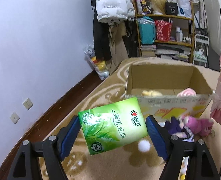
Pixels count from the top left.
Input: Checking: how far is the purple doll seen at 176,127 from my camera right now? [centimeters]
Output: 18.9 cm
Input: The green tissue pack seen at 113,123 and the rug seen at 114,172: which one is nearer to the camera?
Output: The green tissue pack
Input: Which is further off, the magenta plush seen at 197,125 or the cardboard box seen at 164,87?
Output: The cardboard box
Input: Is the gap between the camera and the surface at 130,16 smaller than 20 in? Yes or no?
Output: No
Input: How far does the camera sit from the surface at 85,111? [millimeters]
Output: 114 mm
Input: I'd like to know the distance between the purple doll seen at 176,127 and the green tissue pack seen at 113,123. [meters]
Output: 0.176 m
